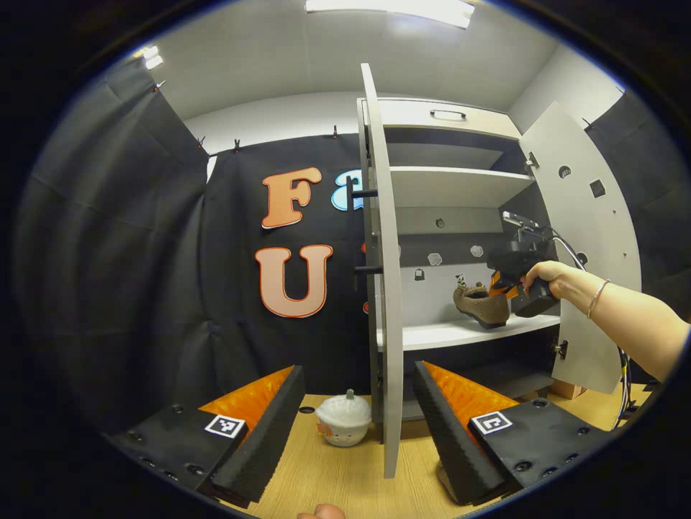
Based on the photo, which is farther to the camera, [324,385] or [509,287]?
[324,385]

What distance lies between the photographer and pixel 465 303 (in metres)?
0.521

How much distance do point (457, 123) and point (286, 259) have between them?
0.814 m

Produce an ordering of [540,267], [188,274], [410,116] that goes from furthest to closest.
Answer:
[188,274], [410,116], [540,267]

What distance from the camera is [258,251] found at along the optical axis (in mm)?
887

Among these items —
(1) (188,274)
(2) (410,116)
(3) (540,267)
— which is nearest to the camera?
(3) (540,267)

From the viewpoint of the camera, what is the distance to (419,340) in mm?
442

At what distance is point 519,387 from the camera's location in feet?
1.258

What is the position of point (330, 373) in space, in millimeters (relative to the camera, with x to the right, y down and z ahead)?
(-67, 522, 824)

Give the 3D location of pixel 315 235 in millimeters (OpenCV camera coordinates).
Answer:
(-118, -107, 894)

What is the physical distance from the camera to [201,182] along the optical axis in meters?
0.878

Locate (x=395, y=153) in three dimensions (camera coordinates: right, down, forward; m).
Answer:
(0.172, -0.425, 0.718)

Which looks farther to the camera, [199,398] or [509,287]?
[199,398]

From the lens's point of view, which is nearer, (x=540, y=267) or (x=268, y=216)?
(x=540, y=267)

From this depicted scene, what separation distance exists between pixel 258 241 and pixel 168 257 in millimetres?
386

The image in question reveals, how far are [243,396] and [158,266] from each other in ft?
2.620

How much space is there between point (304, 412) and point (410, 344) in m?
0.506

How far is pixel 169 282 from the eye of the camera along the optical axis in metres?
0.655

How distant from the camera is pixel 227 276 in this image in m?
0.859

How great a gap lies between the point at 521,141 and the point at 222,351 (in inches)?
54.41

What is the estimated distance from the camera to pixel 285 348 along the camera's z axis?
845 mm

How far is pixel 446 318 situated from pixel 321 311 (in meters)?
0.459

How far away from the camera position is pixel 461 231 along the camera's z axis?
0.741m
